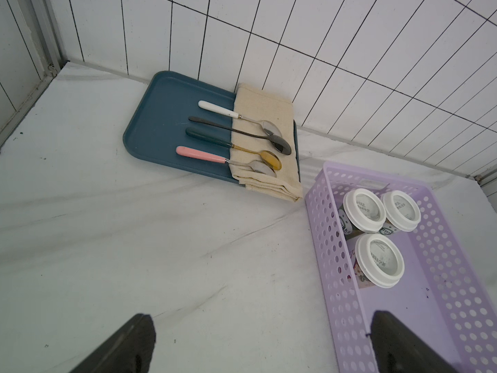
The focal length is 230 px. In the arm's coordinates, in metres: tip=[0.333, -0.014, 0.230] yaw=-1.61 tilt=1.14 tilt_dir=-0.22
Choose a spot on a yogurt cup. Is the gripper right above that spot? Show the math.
Yogurt cup: pixel (403, 212)
Where the gripper would land: (185, 353)
Gap right in the image: about 0.333 m
Gap up in the image: about 0.193 m
Image right, in the arm's axes = (cos(yaw), sin(yaw)) = (cos(-1.61), sin(-1.61)) = (-0.039, -0.999)
Image up, in the arm's axes = (-sin(yaw), cos(yaw)) = (0.999, -0.039)
Move = gap right * image right + gap up * image up = 0.333 * (-0.039, -0.999) + 0.193 * (0.999, -0.039) = (0.180, -0.340) m
Target = tip + move = (0.333, -0.014) + (0.180, -0.340) = (0.513, -0.354) m
Length of the move = sqrt(0.180^2 + (-0.340)^2) = 0.385 m
Lined up (within 0.02 m)? 0.385 >= 0.02, so no
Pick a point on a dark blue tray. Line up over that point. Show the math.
Dark blue tray: pixel (153, 135)
Where the gripper would land: (185, 353)
Gap right in the image: about -0.101 m
Gap up in the image: about 0.289 m
Image right, in the arm's axes = (cos(yaw), sin(yaw)) = (cos(-1.61), sin(-1.61)) = (-0.039, -0.999)
Image up, in the arm's axes = (-sin(yaw), cos(yaw)) = (0.999, -0.039)
Move = gap right * image right + gap up * image up = -0.101 * (-0.039, -0.999) + 0.289 * (0.999, -0.039) = (0.293, 0.090) m
Target = tip + move = (0.333, -0.014) + (0.293, 0.090) = (0.626, 0.076) m
Length of the move = sqrt(0.293^2 + 0.090^2) = 0.307 m
Lined up before moving (within 0.02 m)? 0.307 >= 0.02, so no
